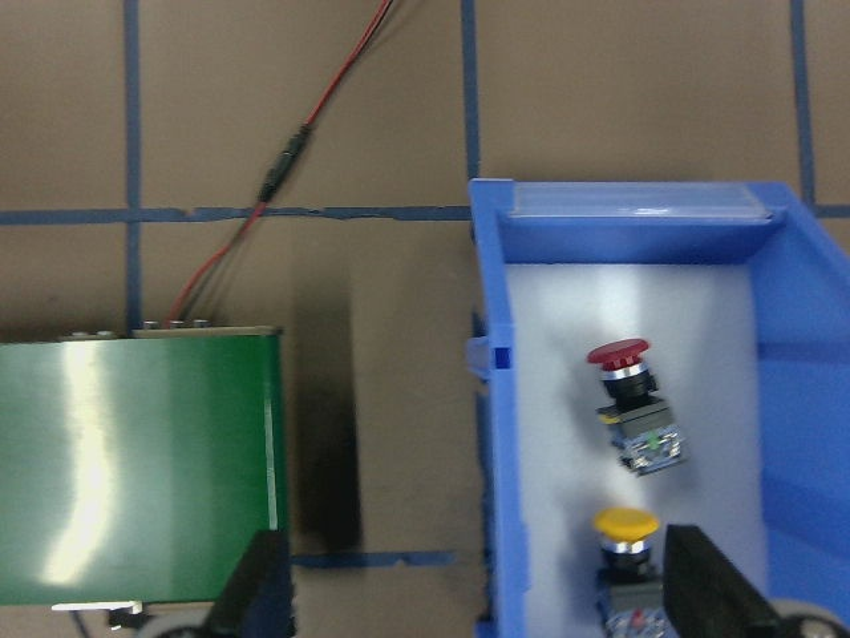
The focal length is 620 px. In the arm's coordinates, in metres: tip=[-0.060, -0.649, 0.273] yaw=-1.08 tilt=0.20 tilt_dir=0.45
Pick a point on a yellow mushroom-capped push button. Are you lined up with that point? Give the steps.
Yellow mushroom-capped push button: pixel (620, 524)
Where the gripper would land: (444, 437)
Error right in the picture ≈ 0.104 m
Error up in the picture ≈ -0.049 m
Picture right, in the arm's axes = (cos(yaw), sin(yaw)) = (cos(-1.08), sin(-1.08)) = (0.471, -0.882)
Picture up, in the arm's axes = (-sin(yaw), cos(yaw)) = (0.882, 0.471)
Move = error right × picture right + error up × picture up = 0.104 × (0.471, -0.882) + (-0.049) × (0.882, 0.471) = (0.006, -0.115) m
New position = tip + move = (-0.060, -0.649) + (0.006, -0.115) = (-0.054, -0.764) m
Distance to move = √(0.006² + (-0.115)²) = 0.115 m
Lined up (within 0.02 m)? 0.115 ≥ 0.02, so no
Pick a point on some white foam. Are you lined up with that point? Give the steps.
White foam: pixel (692, 311)
Where the gripper would land: (444, 437)
Error right in the picture ≈ 0.164 m
Error up in the picture ≈ 0.081 m
Picture right, in the arm's axes = (cos(yaw), sin(yaw)) = (cos(-1.08), sin(-1.08)) = (0.471, -0.882)
Picture up, in the arm's axes = (-sin(yaw), cos(yaw)) = (0.882, 0.471)
Move = error right × picture right + error up × picture up = 0.164 × (0.471, -0.882) + 0.081 × (0.882, 0.471) = (0.149, -0.106) m
New position = tip + move = (-0.060, -0.649) + (0.149, -0.106) = (0.089, -0.755) m
Distance to move = √(0.149² + (-0.106)²) = 0.183 m
Lined up (within 0.02 m)? 0.183 ≥ 0.02, so no
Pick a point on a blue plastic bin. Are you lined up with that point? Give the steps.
Blue plastic bin: pixel (757, 226)
Where the gripper would land: (444, 437)
Error right in the picture ≈ 0.191 m
Error up in the picture ≈ 0.129 m
Picture right, in the arm's axes = (cos(yaw), sin(yaw)) = (cos(-1.08), sin(-1.08)) = (0.471, -0.882)
Picture up, in the arm's axes = (-sin(yaw), cos(yaw)) = (0.882, 0.471)
Move = error right × picture right + error up × picture up = 0.191 × (0.471, -0.882) + 0.129 × (0.882, 0.471) = (0.204, -0.108) m
New position = tip + move = (-0.060, -0.649) + (0.204, -0.108) = (0.144, -0.757) m
Distance to move = √(0.204² + (-0.108)²) = 0.231 m
Lined up (within 0.02 m)? 0.231 ≥ 0.02, so no
